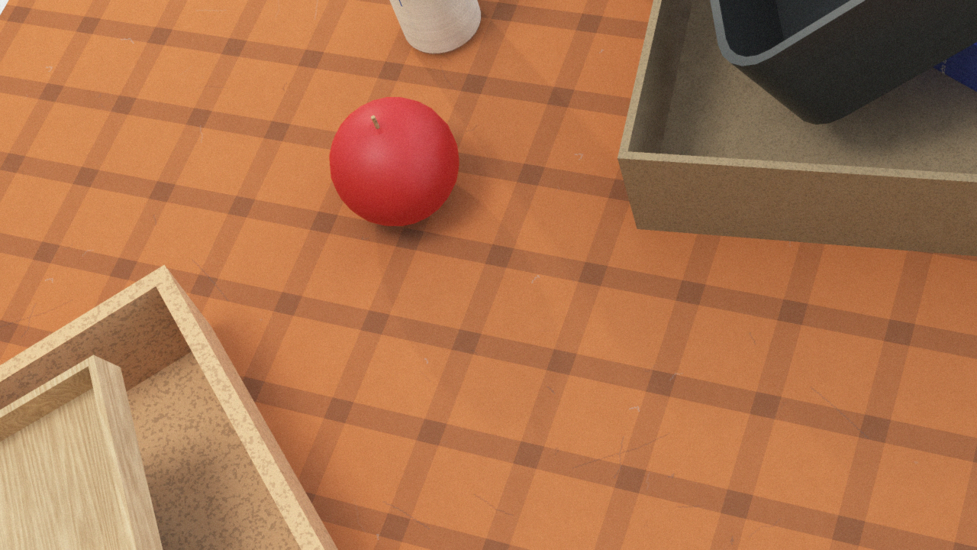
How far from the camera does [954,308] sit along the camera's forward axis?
0.906m

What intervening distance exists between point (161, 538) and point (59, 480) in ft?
0.286

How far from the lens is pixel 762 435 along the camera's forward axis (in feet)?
2.933

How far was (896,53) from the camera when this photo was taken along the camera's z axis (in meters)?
0.881

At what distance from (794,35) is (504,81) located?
241 mm

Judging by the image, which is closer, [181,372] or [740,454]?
[740,454]

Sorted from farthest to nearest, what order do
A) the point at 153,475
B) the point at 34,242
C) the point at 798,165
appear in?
the point at 34,242, the point at 153,475, the point at 798,165

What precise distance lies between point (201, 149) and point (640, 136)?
0.312 metres

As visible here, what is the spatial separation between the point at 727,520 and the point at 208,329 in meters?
0.325

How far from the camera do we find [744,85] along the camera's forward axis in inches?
39.78

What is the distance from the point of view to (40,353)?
3.073ft

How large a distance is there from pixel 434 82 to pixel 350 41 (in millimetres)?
74

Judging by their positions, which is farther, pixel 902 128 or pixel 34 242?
pixel 34 242

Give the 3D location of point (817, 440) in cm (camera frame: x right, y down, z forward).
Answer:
(17.7, 8.9, 88.5)

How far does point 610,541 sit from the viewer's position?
88.2 centimetres

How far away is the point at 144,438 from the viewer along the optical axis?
0.978 m

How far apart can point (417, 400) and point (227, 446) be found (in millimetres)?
115

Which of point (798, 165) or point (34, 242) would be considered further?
point (34, 242)

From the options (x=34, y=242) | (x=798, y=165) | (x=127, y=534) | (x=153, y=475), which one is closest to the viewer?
(x=127, y=534)

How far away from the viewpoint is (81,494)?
866mm

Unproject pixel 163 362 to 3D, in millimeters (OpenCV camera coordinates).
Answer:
(-197, 53, 996)

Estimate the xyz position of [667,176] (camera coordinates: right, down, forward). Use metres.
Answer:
(0.100, -0.055, 0.921)

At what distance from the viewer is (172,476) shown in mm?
960
